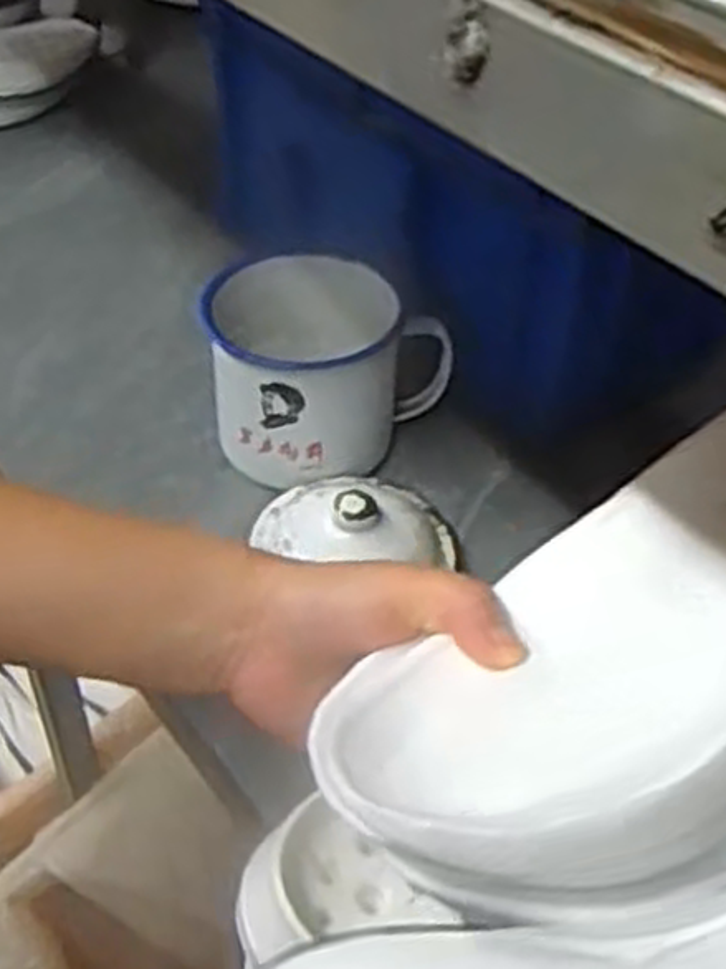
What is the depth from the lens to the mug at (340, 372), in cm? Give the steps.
Opposite edges: (212, 369), (453, 369)
Real span across the view ≈ 13.3 cm
Span in pixels = 453 - 212 = 241 px
Focal length ≈ 1190 px
Distance = focal length · real span / span in pixels = 1190 · 13.3 / 241 = 65.7 cm
